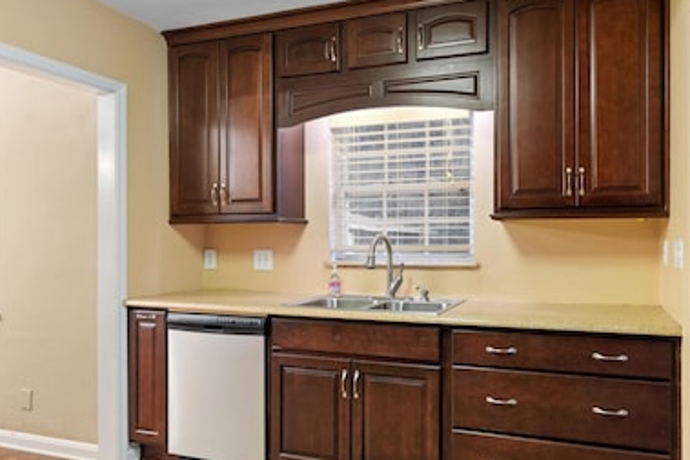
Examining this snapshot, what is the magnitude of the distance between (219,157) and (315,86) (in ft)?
2.44

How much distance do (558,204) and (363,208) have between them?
1256 millimetres

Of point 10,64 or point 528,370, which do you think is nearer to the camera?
point 528,370

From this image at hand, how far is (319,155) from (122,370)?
1673 mm

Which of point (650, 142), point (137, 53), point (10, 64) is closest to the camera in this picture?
point (650, 142)

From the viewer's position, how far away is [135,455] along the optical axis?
3.17 m

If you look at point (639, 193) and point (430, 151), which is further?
point (430, 151)

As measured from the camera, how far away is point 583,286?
2675 millimetres

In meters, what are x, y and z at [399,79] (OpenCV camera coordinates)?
(0.30, -0.79, 2.74)

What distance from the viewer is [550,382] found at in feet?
7.10

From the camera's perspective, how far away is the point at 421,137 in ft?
10.2

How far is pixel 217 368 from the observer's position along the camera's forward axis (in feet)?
9.42

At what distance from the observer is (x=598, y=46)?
7.45 ft

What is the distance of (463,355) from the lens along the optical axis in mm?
2334

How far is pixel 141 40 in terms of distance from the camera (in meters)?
3.26

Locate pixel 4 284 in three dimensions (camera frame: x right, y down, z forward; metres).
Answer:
(-2.12, 0.34, 3.60)

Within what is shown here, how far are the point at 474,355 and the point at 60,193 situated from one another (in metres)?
2.62

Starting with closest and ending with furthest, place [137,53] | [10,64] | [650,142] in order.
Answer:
[650,142], [10,64], [137,53]

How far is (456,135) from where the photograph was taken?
3.01 m

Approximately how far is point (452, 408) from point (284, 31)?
222 cm

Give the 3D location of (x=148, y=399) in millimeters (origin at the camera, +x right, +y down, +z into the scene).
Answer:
(-1078, 946, 3094)

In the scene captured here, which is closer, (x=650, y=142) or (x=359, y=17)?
(x=650, y=142)

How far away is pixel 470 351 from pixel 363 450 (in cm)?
73
